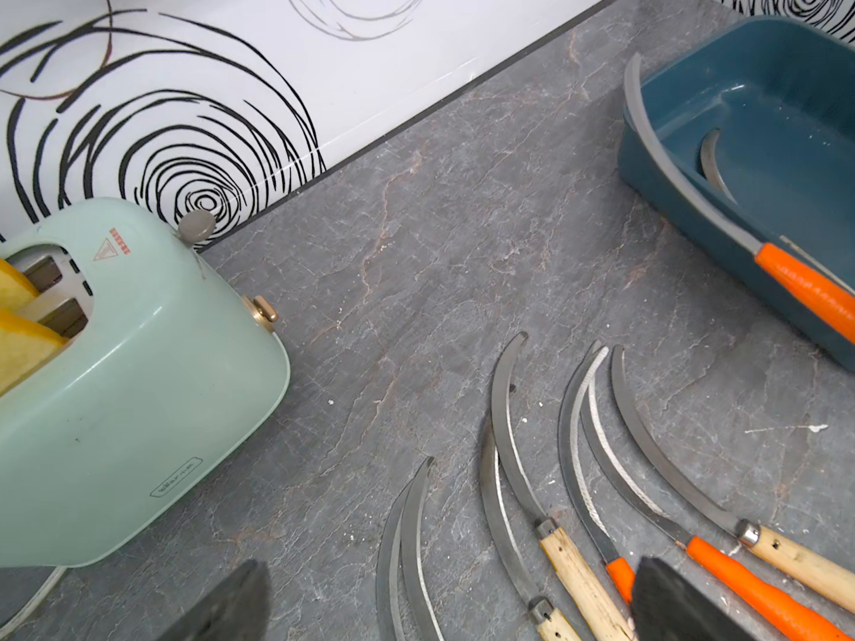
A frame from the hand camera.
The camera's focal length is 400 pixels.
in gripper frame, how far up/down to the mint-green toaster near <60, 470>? 7.4cm down.
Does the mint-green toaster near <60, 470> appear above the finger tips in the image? Yes.
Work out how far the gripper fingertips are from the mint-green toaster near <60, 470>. 26.3cm.
